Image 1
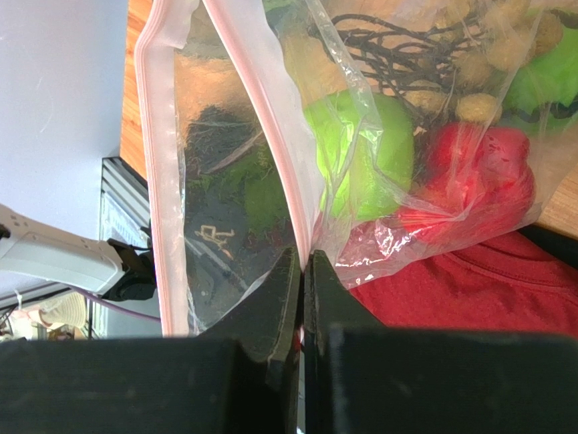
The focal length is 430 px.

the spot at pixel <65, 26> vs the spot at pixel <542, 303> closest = spot at pixel <542, 303>
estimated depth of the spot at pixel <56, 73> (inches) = 29
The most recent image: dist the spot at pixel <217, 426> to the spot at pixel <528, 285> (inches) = 14
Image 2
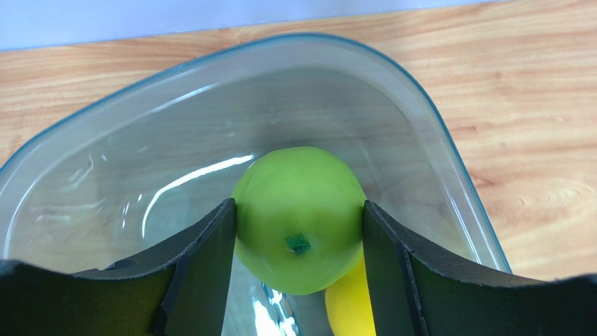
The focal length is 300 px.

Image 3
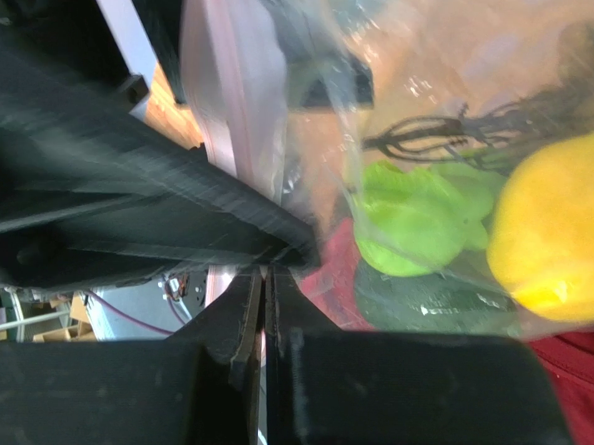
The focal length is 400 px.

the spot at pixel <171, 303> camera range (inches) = 29
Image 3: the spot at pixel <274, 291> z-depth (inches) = 4
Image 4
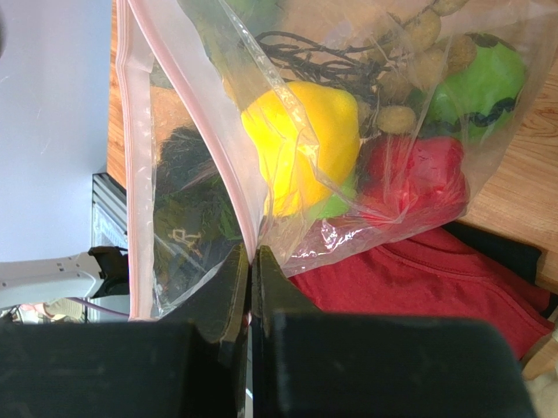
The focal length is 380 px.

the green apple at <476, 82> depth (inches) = 11
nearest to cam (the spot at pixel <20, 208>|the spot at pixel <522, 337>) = spot at pixel <522, 337>
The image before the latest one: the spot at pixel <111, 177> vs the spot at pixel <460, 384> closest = spot at pixel <460, 384>
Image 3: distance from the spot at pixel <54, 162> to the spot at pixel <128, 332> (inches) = 37
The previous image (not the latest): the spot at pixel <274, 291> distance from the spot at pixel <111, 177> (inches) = 2
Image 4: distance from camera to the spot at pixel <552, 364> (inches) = 13
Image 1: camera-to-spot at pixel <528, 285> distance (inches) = 13
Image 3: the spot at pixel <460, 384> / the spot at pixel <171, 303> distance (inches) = 30
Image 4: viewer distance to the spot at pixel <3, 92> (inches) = 26
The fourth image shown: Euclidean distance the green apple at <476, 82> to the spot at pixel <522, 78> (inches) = 2
